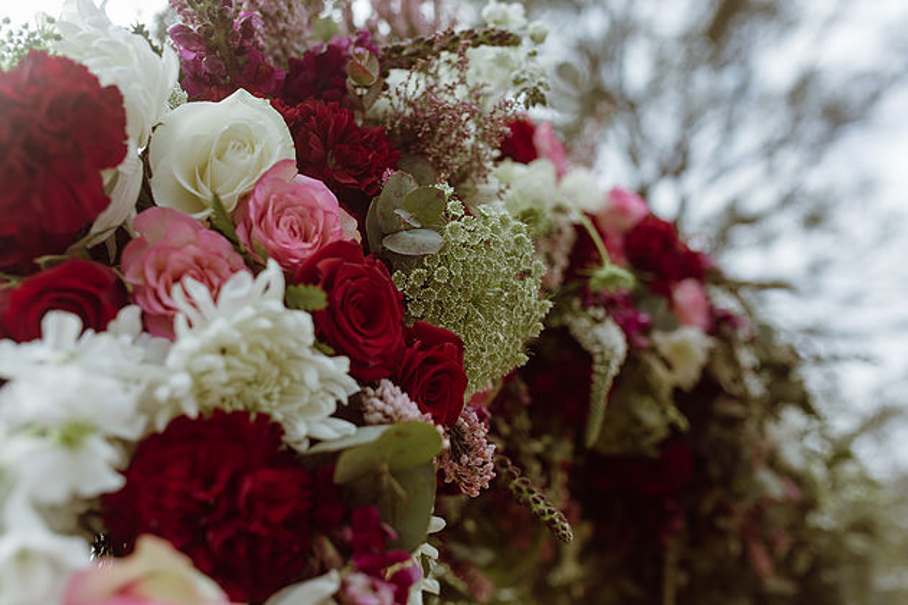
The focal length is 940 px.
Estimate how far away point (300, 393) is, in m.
0.335
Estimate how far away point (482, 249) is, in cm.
43.7
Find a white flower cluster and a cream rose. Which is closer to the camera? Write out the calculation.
White flower cluster: pixel (255, 357), depth ~ 32.3 cm
Cream rose: pixel (215, 151), depth ~ 38.6 cm
Comparison: 32.3 < 38.6
Closer to the camera: white flower cluster
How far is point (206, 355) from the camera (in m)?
0.313
